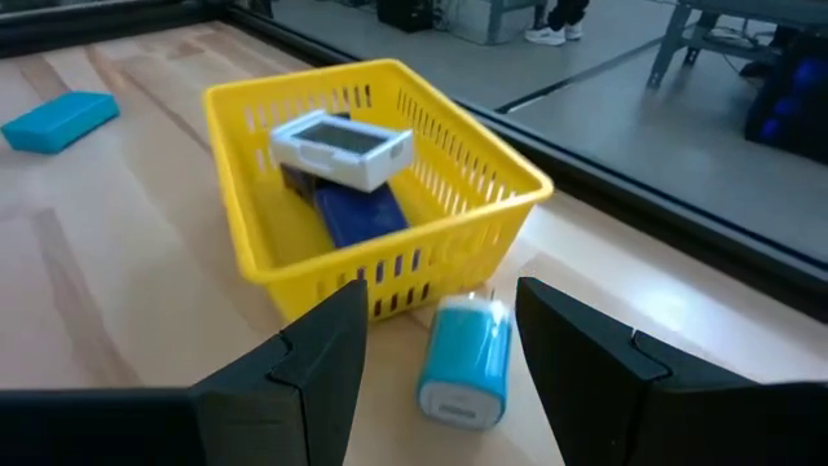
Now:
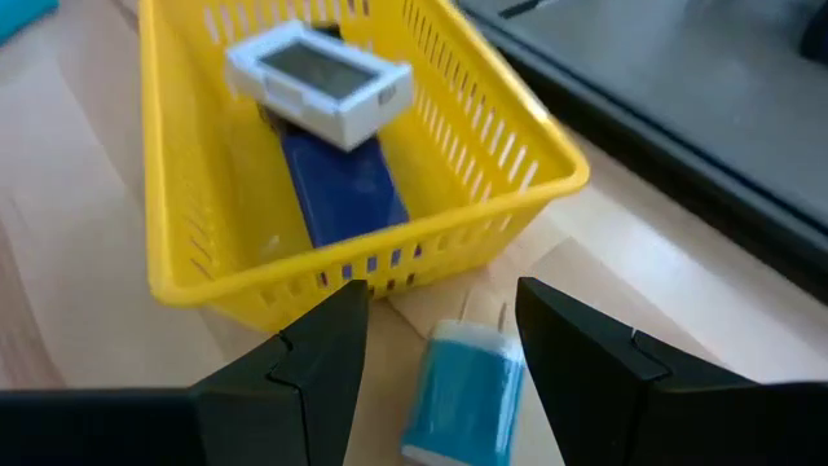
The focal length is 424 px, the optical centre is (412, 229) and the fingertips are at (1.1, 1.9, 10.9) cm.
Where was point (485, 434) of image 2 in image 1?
[483, 363]
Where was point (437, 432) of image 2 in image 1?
[445, 368]
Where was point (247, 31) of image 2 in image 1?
[279, 121]
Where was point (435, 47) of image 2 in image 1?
[426, 122]
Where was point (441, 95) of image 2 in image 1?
[434, 156]
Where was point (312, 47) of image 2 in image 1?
[334, 125]
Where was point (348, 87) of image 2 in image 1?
[367, 147]
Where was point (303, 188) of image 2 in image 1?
[334, 222]
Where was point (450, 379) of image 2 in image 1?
[452, 331]
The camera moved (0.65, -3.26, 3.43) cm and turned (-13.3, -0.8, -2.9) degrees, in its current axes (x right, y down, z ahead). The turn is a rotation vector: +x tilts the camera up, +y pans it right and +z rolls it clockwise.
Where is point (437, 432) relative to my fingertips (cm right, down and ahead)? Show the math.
In image 1: (445, 368)
Lens distortion: small
Corrected for the turn = (445, 368) rotated by (13.3, 0.8, 2.9) degrees = (445, 267)
Disparity in y = 267 - 432 = -165 px
Pixels from centre = 267 - 229 = 38 px
Depth = (focal length * move down - pixels from centre * move ahead) / disparity = (424 * (-3.26) - 38 * 3.43) / (-165) = (-1382.24 - 130.34) / (-165) = -1512.58 / (-165) = 9.2 cm
Right of the camera = (x - centre x) * depth / focal length = (437 - 412) * 9.2 / 424 = 0.5 cm
Down from the camera = (y - centre y) * depth / focal length = (432 - 229) * 9.2 / 424 = 4.4 cm
From the fingertips = (right, down, depth) - fingertips = (0.5, 4.4, 9.2) - (1.1, 1.9, 10.9) = (-0.6, 2.5, -1.7) cm
Is that point where the fingertips would close? maybe
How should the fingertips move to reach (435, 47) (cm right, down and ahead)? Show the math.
In image 1: (426, 122)
Lens distortion: small
Corrected for the turn = (426, 122) rotated by (13.3, 0.8, 2.9) degrees = (442, 10)
Disparity in y = 10 - 47 = -37 px
Pixels from centre = 10 - 229 = -219 px
Depth = (focal length * move down - pixels from centre * move ahead) / disparity = (424 * (-3.26) - (-219) * 3.43) / (-37) = (-1382.24 - (-751.17)) / (-37) = -631.07 / (-37) = 17.1 cm
Right of the camera = (x - centre x) * depth / focal length = (435 - 412) * 17.1 / 424 = 0.9 cm
Down from the camera = (y - centre y) * depth / focal length = (47 - 229) * 17.1 / 424 = -7.3 cm
From the fingertips = (right, down, depth) - fingertips = (0.9, -7.3, 17.1) - (1.1, 1.9, 10.9) = (-0.2, -9.2, 6.2) cm
Is that point where the fingertips would close? no
